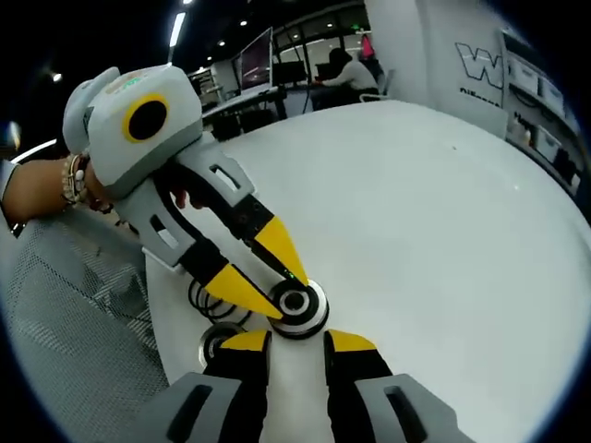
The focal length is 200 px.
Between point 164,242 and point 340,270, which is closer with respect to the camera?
point 164,242

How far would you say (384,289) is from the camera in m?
0.136

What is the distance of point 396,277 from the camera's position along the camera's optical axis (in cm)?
14.1

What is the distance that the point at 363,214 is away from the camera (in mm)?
197

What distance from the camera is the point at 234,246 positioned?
19.2 cm

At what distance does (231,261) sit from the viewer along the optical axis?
0.180 m

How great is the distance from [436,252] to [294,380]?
160 millimetres

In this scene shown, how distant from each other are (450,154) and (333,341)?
1.345 feet

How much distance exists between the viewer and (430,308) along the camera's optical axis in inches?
4.56

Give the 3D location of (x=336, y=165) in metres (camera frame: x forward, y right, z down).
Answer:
(0.279, 0.058, -0.105)

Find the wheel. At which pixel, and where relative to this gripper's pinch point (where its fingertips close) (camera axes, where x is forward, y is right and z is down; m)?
[298, 308], offset (-0.007, -0.004, -0.015)

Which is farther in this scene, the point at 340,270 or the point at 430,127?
the point at 430,127

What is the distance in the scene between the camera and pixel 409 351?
99 mm

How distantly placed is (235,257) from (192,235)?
84mm

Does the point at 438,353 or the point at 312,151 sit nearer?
the point at 438,353

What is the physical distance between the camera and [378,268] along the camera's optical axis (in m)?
0.151

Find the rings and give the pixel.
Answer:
(205, 301)

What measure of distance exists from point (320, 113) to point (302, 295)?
0.631 meters

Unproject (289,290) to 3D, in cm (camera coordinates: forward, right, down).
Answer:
(12.8, -0.6, 3.7)
